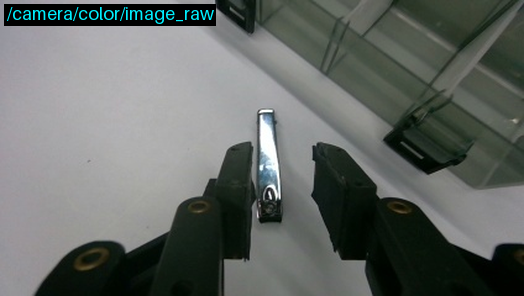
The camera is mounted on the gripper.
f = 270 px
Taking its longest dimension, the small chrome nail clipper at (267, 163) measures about 56 millimeters.
